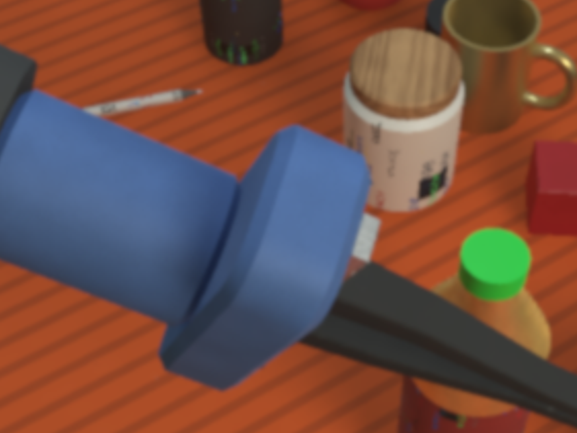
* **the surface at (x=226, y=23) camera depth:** 78.7 cm
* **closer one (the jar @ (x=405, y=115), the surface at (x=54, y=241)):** the surface at (x=54, y=241)
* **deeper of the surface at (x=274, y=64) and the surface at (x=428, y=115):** the surface at (x=274, y=64)
